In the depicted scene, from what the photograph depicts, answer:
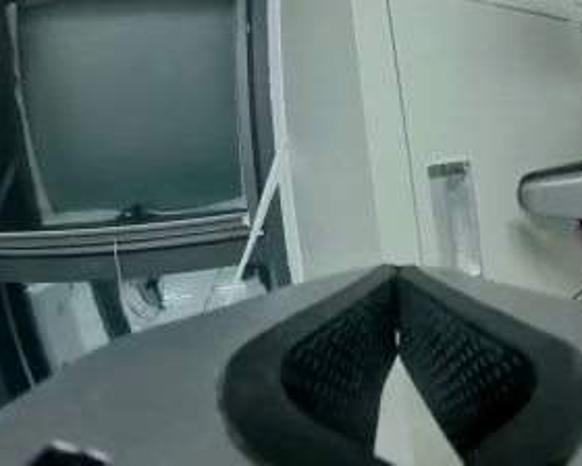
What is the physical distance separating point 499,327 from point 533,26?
33.3 centimetres

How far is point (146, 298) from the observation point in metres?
1.115

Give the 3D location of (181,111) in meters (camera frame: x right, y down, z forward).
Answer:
(-0.348, -0.346, 0.932)

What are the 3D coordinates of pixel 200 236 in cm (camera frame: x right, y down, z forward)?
(-24.2, 1.4, 89.9)

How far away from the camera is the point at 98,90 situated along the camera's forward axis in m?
0.902

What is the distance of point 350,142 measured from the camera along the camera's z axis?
9.40 inches

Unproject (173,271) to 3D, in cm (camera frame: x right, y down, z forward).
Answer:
(-31.6, 11.2, 91.0)

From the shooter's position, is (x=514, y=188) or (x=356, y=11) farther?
(x=514, y=188)

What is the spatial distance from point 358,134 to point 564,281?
0.268m

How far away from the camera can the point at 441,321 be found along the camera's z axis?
0.279 feet

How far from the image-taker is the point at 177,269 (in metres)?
0.910

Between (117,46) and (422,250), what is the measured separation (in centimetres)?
108.1

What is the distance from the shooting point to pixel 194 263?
2.992ft

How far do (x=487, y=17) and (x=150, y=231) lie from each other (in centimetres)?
89.6

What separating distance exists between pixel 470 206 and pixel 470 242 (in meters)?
0.029

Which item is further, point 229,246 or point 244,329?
point 229,246

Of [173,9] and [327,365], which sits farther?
[173,9]

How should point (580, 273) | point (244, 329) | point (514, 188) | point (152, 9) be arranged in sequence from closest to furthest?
point (244, 329) → point (514, 188) → point (580, 273) → point (152, 9)

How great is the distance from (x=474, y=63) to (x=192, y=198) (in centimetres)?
92.3

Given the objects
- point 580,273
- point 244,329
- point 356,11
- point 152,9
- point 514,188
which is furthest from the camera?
point 152,9

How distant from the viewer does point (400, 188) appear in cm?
21.4

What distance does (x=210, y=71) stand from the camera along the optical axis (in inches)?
35.64

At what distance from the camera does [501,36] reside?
0.206m
